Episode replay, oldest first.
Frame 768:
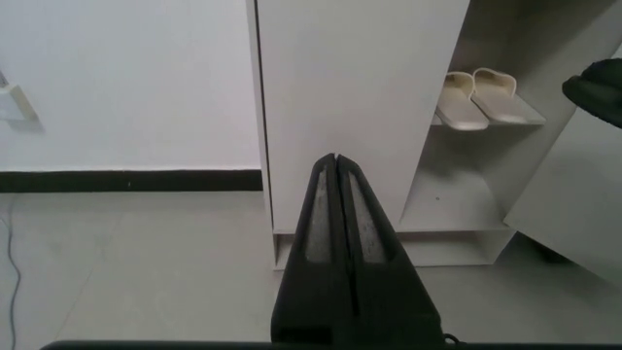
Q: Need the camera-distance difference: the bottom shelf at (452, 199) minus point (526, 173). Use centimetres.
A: The bottom shelf at (452, 199) is 10 centimetres farther back.
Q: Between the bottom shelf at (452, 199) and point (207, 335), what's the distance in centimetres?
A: Roughly 62 centimetres in a straight line.
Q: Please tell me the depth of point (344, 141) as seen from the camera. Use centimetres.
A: 50 centimetres from the camera.
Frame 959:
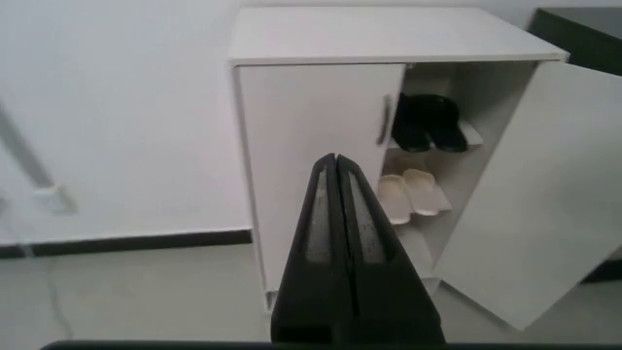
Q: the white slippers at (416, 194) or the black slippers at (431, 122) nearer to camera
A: The black slippers is nearer the lens.
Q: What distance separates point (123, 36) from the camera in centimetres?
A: It's about 69 centimetres away.
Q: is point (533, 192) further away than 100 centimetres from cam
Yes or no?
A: No.
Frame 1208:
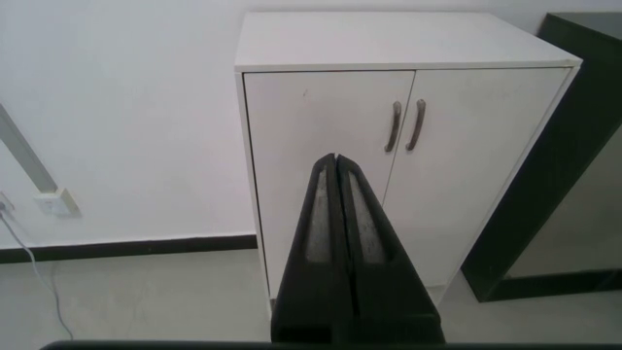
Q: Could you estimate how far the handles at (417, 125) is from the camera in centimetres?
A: Roughly 54 centimetres from the viewpoint.
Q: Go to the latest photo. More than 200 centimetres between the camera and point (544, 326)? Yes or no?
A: No.
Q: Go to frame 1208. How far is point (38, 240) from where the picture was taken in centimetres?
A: Looks like 106 centimetres.
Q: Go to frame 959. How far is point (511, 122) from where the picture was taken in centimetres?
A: Approximately 61 centimetres.
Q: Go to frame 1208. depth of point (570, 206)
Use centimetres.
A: Roughly 76 centimetres.
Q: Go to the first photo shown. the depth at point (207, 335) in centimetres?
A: Close to 66 centimetres.
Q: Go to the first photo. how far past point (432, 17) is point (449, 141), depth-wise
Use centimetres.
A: Around 49 centimetres deeper.
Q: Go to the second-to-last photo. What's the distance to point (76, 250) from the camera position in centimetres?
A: Around 111 centimetres.
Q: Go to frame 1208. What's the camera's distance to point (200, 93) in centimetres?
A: It's 78 centimetres away.
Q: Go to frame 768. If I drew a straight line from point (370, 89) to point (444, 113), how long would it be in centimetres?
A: My estimate is 20 centimetres.
